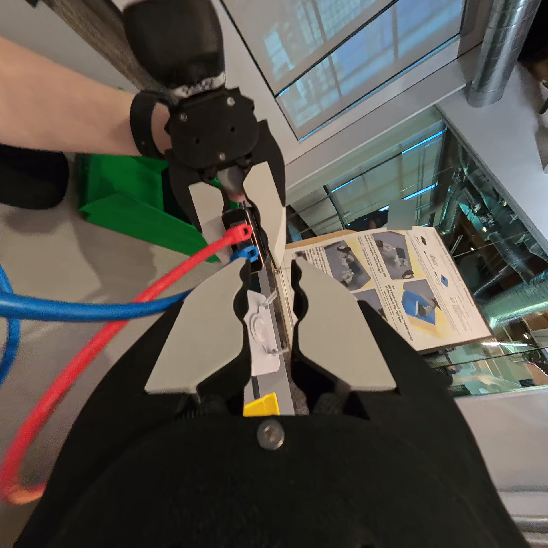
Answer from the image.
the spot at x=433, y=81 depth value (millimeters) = 2778
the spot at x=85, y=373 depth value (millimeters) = 278
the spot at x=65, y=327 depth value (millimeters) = 278
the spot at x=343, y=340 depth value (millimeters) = 77
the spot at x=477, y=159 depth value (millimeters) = 2491
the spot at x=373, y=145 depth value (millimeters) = 3273
